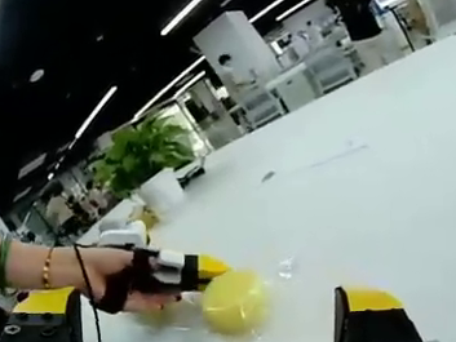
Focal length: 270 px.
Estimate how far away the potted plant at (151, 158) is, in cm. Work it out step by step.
Real span ≈ 30.4 cm
Endpoints: (128, 195), (174, 124)
Span in pixels = √((174 - 128)² + (195 - 124)²) = 85 px
Depth = focal length × real span / span in pixels = 270 × 30.4 / 85 = 96.6 cm
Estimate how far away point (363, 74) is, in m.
2.61
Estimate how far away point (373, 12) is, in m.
1.95
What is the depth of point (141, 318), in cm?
41.3
